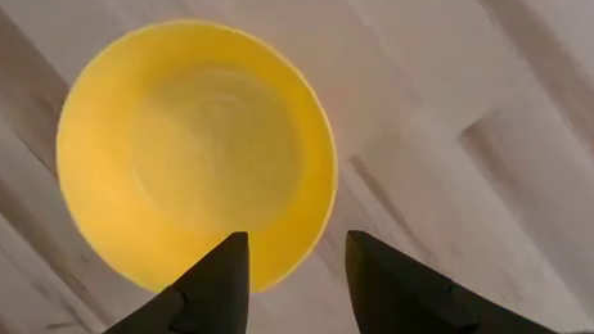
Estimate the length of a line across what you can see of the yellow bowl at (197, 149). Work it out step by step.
Physical size ≈ 12.3 cm
Edge pixels: (57, 156), (334, 156)
Size in pixels = 334 − 57 = 277 px
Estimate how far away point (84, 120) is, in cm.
18.4
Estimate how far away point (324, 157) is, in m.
0.196
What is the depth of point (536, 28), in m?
0.188
